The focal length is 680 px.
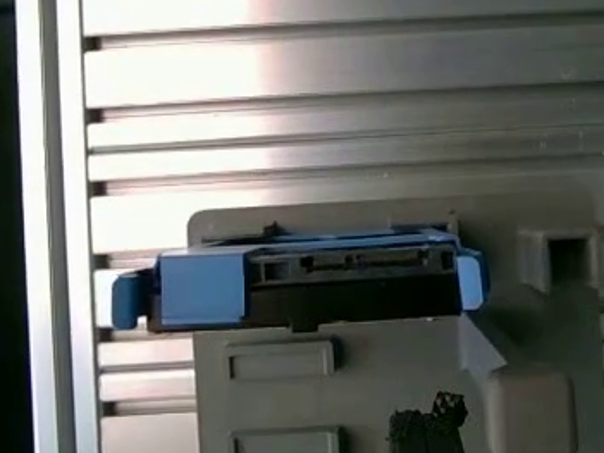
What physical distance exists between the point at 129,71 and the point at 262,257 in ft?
0.655

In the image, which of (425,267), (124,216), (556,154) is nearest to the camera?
(425,267)

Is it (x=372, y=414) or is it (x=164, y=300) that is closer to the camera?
(x=164, y=300)

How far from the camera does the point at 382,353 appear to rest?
36.0 centimetres

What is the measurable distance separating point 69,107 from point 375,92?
0.544 ft

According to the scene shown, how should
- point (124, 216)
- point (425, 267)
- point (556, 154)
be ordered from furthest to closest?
1. point (124, 216)
2. point (556, 154)
3. point (425, 267)

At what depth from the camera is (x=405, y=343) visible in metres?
0.359

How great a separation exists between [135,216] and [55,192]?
0.151 feet

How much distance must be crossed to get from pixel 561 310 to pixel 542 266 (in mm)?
52

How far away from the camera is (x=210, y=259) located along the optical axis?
21.6cm

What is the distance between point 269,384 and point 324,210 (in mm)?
95

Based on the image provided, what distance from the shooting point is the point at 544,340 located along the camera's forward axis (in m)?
0.354

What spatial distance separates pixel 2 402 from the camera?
48.56 inches

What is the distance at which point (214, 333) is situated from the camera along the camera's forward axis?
0.370 m

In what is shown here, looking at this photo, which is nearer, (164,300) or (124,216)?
(164,300)

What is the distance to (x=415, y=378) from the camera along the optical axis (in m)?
0.360

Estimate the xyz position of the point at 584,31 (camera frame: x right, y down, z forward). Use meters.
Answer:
(0.153, -0.105, 0.348)

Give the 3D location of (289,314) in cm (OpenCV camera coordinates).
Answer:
(-0.3, 2.7, 21.9)

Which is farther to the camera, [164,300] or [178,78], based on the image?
[178,78]

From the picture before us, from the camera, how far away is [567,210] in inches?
13.79

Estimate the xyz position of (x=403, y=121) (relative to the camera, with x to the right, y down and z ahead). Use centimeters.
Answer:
(5.5, -5.7, 36.2)

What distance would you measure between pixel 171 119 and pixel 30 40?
0.088m

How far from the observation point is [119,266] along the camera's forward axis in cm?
38.3
